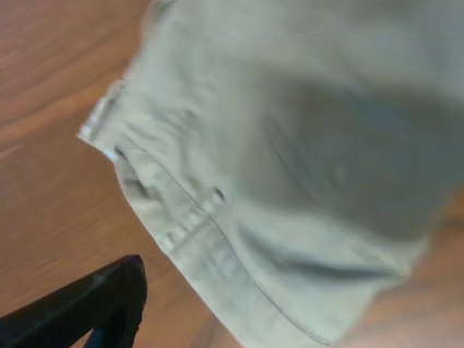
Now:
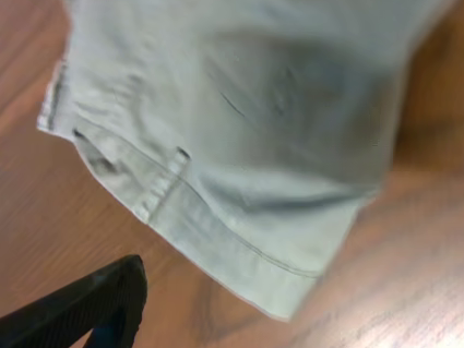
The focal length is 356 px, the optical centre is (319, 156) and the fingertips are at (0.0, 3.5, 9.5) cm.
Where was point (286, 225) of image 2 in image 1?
[312, 289]
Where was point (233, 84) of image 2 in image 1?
[290, 145]
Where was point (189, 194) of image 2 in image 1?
[216, 235]
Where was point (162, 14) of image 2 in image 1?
[232, 63]
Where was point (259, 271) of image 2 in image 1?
[274, 328]
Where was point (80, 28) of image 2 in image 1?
[151, 57]
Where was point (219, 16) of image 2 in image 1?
[290, 81]
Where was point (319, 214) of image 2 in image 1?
[346, 285]
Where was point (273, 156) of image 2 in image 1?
[316, 221]
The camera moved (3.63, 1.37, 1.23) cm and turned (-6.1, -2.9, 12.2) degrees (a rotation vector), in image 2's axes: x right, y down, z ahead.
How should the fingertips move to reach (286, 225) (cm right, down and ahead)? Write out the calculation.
In image 1: (312, 289)
Lens distortion: small
With the camera's turn undone = (312, 289) rotated by (6.1, 2.9, -12.2) degrees = (353, 244)
Disparity in x = 353 - 286 = 67 px
Pixels from centre = 353 - 319 = 34 px
Depth = (focal length × move right - pixels from centre × move ahead) / disparity = (356 × 3.63 - 34 × 1.23) / 67 = (1292.28 - 41.82) / 67 = 1250.46 / 67 = 18.7 cm
Right of the camera = (x - centre x) × depth / focal length = (286 - 319) × 18.7 / 356 = -1.7 cm
Down from the camera = (y - centre y) × depth / focal length = (225 - 156) × 18.7 / 356 = 3.6 cm
From the fingertips = (right, down, depth) - fingertips = (-1.7, 3.6, 18.7) - (0.0, 3.5, 9.5) = (-1.7, 0.1, 9.2) cm
Would the fingertips close on that exact spot? no
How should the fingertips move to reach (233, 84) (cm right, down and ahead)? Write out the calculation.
In image 1: (290, 145)
Lens distortion: small
With the camera's turn undone = (290, 145) rotated by (6.1, 2.9, -12.2) degrees = (302, 112)
Disparity in x = 302 - 233 = 69 px
Pixels from centre = 302 - 319 = -17 px
Depth = (focal length × move right - pixels from centre × move ahead) / disparity = (356 × 3.63 - (-17) × 1.23) / 69 = (1292.28 - (-20.91)) / 69 = 1313.19 / 69 = 19.0 cm
Right of the camera = (x - centre x) × depth / focal length = (233 - 319) × 19.0 / 356 = -4.6 cm
Down from the camera = (y - centre y) × depth / focal length = (84 - 156) × 19.0 / 356 = -3.8 cm
From the fingertips = (right, down, depth) - fingertips = (-4.6, -3.8, 19.0) - (0.0, 3.5, 9.5) = (-4.6, -7.3, 9.5) cm
Would the fingertips close on that exact spot? no
